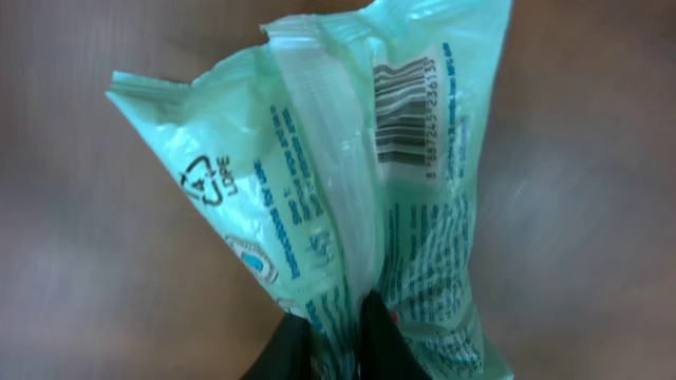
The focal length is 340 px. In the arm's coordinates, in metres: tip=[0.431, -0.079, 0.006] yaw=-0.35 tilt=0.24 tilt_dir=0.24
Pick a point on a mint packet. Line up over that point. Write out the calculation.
Mint packet: at (334, 196)
Going straight down, the gripper lands at: (335, 312)
Offset right in the picture ≈ -0.001 m
Offset up in the picture ≈ 0.035 m
Picture right, in the arm's axes = (cos(yaw), sin(yaw)) = (cos(-0.35), sin(-0.35)) = (0.939, -0.343)
Picture up, in the arm's axes = (-sin(yaw), cos(yaw)) = (0.343, 0.939)
Move = offset right × picture right + offset up × picture up = -0.001 × (0.939, -0.343) + 0.035 × (0.343, 0.939) = (0.011, 0.033) m
Goal = tip + move = (0.431, -0.079) + (0.011, 0.033) = (0.442, -0.046) m
Length of the move = √(0.011² + 0.033²) = 0.035 m
Lined up already (within 0.02 m)? 0.035 ≥ 0.02, so no
